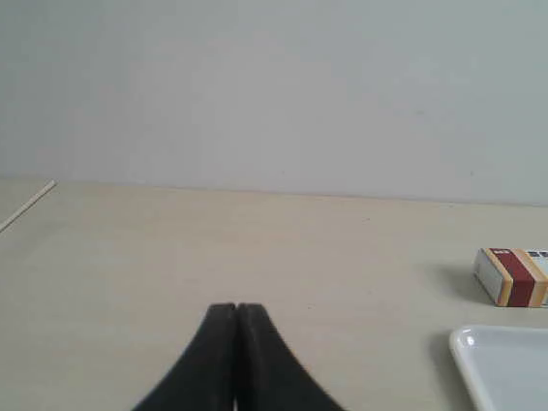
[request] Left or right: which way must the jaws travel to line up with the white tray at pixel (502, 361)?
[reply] right
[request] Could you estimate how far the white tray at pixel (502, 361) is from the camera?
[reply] 15.4 inches
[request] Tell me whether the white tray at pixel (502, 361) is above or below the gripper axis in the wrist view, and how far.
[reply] 7.1 inches down
